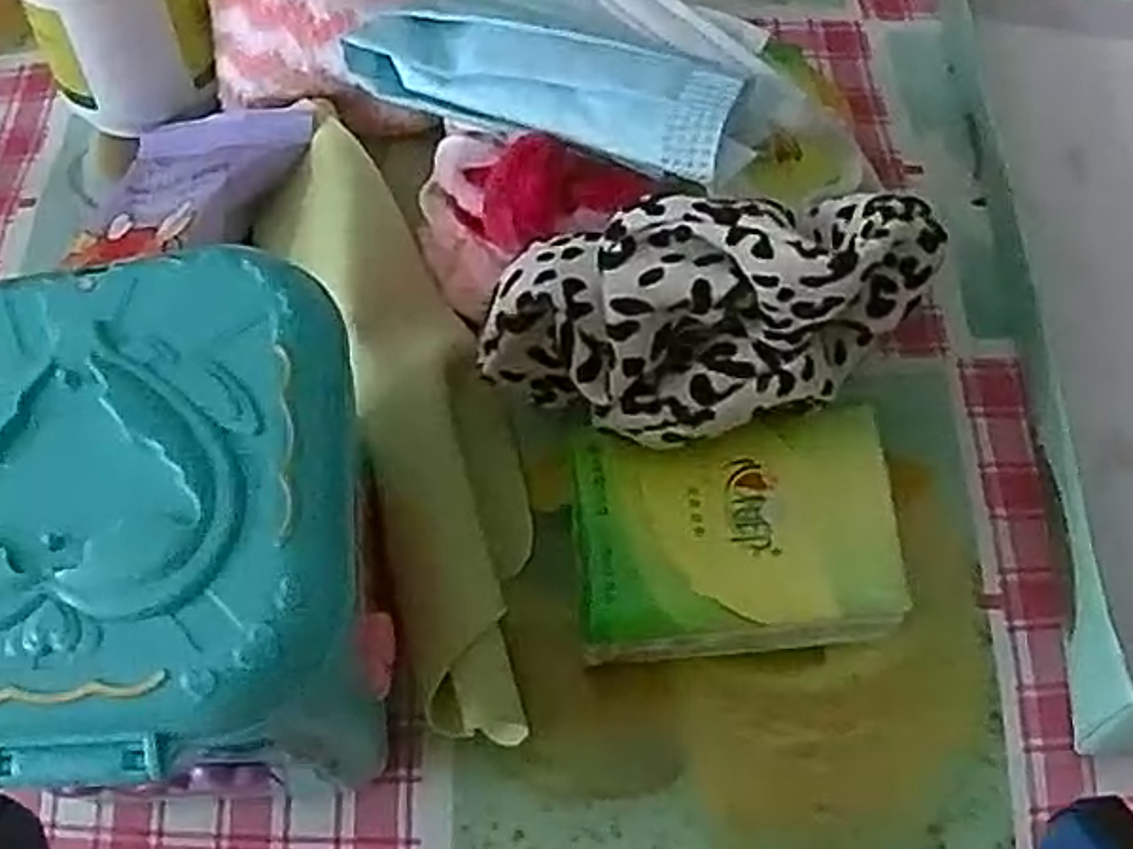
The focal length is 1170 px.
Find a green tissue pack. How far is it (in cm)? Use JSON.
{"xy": [740, 526], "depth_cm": 22.0}
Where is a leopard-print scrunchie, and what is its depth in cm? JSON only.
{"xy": [700, 311], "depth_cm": 20.0}
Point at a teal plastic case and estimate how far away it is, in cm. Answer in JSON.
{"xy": [112, 517], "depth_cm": 15.5}
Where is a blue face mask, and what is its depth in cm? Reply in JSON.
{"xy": [568, 70], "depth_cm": 21.9}
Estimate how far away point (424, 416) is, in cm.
23.0
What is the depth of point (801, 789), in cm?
21.9
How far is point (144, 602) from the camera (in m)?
0.15
